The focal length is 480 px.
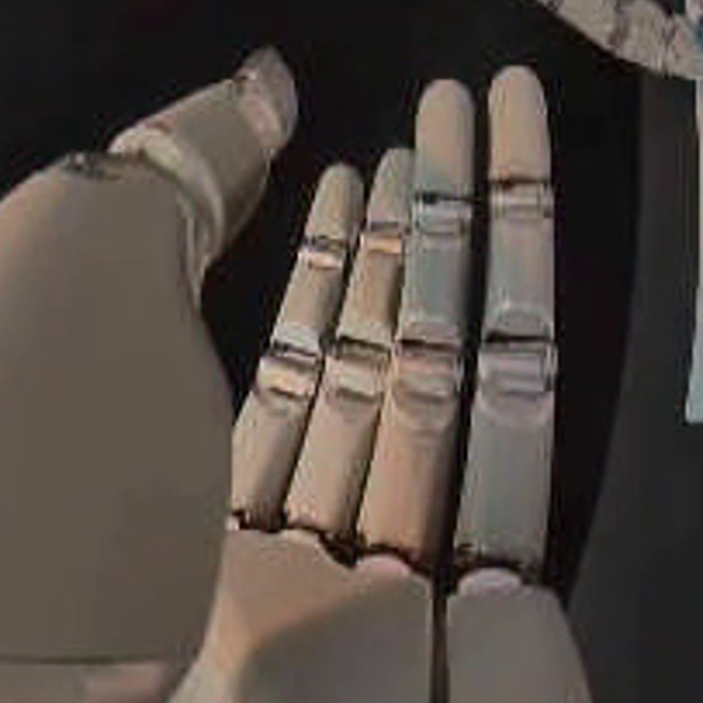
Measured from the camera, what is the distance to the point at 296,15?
0.61 meters

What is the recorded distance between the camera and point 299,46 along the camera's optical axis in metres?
0.60

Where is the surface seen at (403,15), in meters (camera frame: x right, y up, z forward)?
(0.094, 0.367, 0.602)

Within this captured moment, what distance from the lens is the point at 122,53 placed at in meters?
0.61

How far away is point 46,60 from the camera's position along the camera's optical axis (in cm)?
61.8

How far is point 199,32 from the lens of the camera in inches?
24.19

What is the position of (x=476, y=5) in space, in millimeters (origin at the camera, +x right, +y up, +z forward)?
(202, 375, 600)

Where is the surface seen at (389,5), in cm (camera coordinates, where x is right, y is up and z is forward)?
(7.7, 38.5, 60.5)

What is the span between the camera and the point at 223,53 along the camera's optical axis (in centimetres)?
60.7

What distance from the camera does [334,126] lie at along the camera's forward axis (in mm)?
588

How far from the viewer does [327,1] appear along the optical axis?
2.009 ft

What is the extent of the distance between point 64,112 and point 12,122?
0.12 meters

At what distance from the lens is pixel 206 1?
62.3cm
